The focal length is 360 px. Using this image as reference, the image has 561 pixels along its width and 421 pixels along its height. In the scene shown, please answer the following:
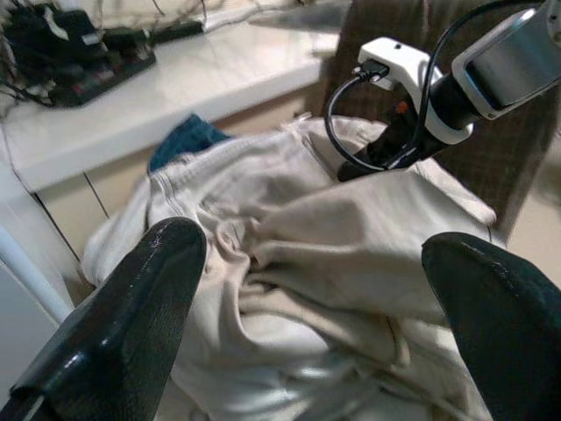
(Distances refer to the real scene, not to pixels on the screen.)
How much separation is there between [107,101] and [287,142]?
0.39m

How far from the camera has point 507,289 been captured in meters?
0.07

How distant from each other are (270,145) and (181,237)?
0.31 meters

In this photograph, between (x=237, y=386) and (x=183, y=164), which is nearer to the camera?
(x=237, y=386)

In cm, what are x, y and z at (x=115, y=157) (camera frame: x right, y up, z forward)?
(-24.7, 7.7, 52.1)

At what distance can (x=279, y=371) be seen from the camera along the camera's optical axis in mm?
218

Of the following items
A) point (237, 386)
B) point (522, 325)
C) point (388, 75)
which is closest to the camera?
point (522, 325)

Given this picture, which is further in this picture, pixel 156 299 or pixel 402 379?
pixel 402 379

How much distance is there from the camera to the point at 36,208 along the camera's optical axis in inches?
17.15

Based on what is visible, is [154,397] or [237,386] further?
[237,386]

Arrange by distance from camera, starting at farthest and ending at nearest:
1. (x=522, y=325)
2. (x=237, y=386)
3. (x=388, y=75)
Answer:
(x=388, y=75)
(x=237, y=386)
(x=522, y=325)

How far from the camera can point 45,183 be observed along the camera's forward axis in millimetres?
477

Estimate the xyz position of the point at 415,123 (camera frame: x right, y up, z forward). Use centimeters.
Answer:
(11.0, 7.2, 29.5)

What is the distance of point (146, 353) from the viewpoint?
0.213 feet

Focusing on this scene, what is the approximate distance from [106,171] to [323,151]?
33.4 centimetres

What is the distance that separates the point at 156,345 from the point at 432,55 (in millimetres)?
295

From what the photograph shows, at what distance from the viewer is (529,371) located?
6.2cm

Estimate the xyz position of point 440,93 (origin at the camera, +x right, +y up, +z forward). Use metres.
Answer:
(0.123, 0.092, 0.279)

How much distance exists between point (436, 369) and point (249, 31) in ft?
2.81

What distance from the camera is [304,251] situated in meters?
0.24

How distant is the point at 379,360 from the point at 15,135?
0.59 metres

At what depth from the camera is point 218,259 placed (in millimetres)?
260

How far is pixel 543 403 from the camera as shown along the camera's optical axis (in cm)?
6.1
